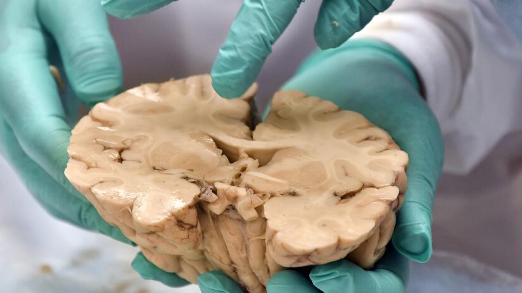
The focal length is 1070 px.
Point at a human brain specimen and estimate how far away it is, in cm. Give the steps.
Position in the image: (237, 180)
Edge pixels: (71, 156), (400, 201)
Size in pixels = √((400 - 71)² + (201 - 156)²) = 332 px
Actual size ≈ 12.7 cm
Depth = focal length × actual size / size in pixels = 1070 × 12.7 / 332 = 40.9 cm
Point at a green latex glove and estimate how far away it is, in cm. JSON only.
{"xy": [412, 234], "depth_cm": 41.1}
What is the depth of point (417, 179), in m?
0.433
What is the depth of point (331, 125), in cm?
42.8
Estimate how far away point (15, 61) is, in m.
0.477
